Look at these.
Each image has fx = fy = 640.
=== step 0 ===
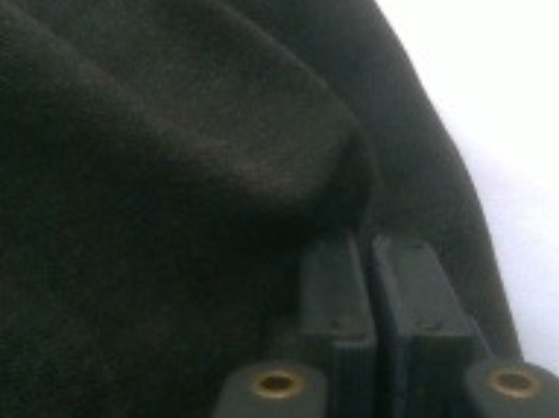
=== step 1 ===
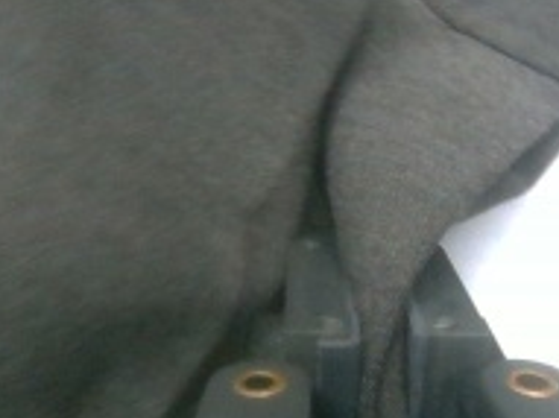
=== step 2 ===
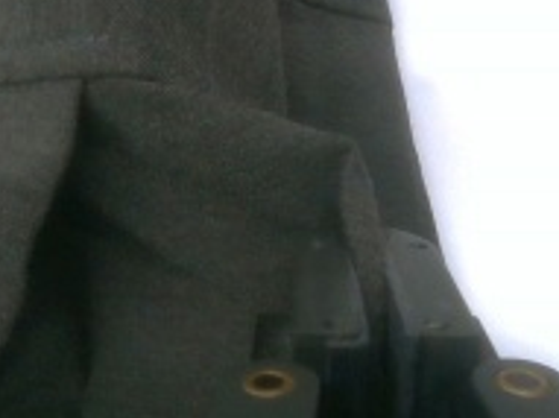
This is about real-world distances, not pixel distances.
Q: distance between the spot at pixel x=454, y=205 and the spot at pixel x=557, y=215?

about 29 mm

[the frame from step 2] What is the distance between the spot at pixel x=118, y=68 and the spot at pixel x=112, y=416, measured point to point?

about 74 mm

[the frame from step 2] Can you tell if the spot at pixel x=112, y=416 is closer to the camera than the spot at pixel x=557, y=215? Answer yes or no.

yes

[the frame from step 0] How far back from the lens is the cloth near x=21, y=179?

about 118 mm

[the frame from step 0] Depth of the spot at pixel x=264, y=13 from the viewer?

about 171 mm

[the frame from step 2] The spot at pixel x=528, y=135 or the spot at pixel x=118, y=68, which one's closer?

the spot at pixel x=118, y=68

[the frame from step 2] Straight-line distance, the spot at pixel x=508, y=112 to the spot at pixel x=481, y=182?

about 24 mm

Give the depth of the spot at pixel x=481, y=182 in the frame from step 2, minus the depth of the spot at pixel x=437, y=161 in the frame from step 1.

88 mm

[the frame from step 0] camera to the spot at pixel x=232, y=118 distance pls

about 145 mm

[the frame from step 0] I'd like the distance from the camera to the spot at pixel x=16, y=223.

about 116 mm

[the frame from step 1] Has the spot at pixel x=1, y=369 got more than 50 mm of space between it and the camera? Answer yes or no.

yes

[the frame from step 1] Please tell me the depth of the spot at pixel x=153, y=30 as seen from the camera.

about 111 mm

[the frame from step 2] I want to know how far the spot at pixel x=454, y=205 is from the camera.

about 184 mm

